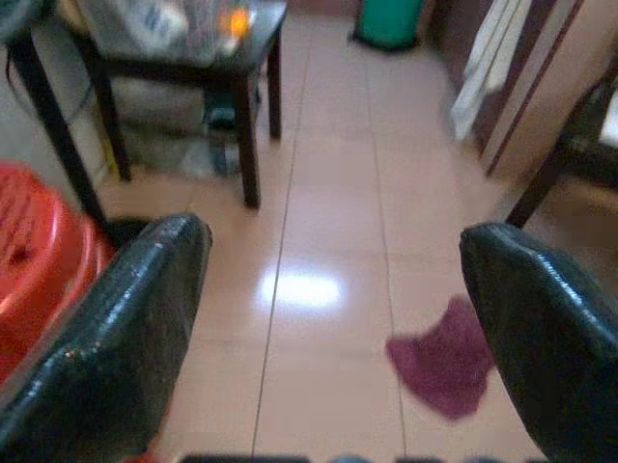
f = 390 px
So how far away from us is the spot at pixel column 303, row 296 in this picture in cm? 94.0
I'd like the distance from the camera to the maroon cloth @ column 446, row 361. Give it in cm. 86.4
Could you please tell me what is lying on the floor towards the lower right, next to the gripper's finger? It is a maroon cloth.
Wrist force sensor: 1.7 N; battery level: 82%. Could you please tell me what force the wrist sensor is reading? The wrist force sensor is reading 1.7 N.
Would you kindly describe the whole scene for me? The photo shows an indoor room with a shiny, pale tiled floor, seen between two dark gripper fingers. A dark table with items on it stands at the upper left, with a red plastic object below it at the left edge. A crumpled cloth lies on the floor at the lower right, and a green object is in the background.
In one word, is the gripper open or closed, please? Open
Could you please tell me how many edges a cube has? A cube has 12 edges.
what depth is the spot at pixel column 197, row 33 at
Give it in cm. 73.8
